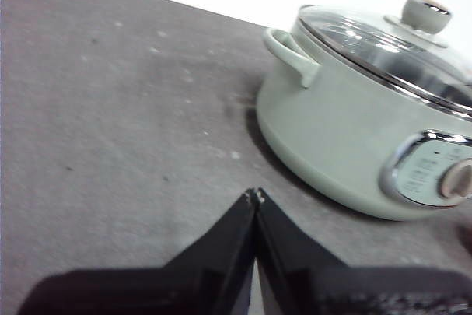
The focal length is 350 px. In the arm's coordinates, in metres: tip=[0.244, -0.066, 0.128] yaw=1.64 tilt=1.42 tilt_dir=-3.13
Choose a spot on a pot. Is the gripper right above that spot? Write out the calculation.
Pot: pixel (349, 135)
Going straight down, the gripper lands: below the image
Error right in the image ~ 0.101 m
Error up in the image ~ 0.159 m
Image right, in the arm's axes = (cos(yaw), sin(yaw)) = (cos(1.64), sin(1.64)) = (-0.069, 0.998)
Image up, in the arm's axes = (-sin(yaw), cos(yaw)) = (-0.998, -0.069)
Move = error right * image right + error up * image up = 0.101 * (-0.069, 0.998) + 0.159 * (-0.998, -0.069) = (-0.166, 0.090) m
Target = tip + move = (0.244, -0.066) + (-0.166, 0.090) = (0.078, 0.024) m
Length of the move = sqrt((-0.166)**2 + 0.090**2) = 0.189 m
Lined up (within 0.02 m)? 0.189 >= 0.02, so no
